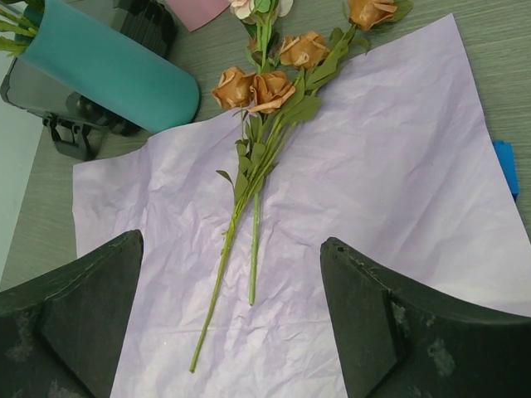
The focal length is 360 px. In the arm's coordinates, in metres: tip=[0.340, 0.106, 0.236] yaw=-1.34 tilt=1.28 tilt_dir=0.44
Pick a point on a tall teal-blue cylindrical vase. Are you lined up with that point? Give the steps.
Tall teal-blue cylindrical vase: at (81, 51)
Spot straight below the gripper: (373, 285)
Gap right in the image ≈ -0.224 m
Gap up in the image ≈ 0.239 m
Image right, in the arm's axes = (cos(yaw), sin(yaw)) = (cos(-1.34), sin(-1.34)) = (0.229, -0.973)
Image up, in the arm's axes = (-sin(yaw), cos(yaw)) = (0.973, 0.229)
Move = gap right × image right + gap up × image up = -0.224 × (0.229, -0.973) + 0.239 × (0.973, 0.229) = (0.181, 0.273) m
New position = tip + move = (0.340, 0.106) + (0.181, 0.273) = (0.521, 0.379) m
Length of the move = √(0.181² + 0.273²) = 0.328 m
Lined up (within 0.02 m)? 0.328 ≥ 0.02, so no
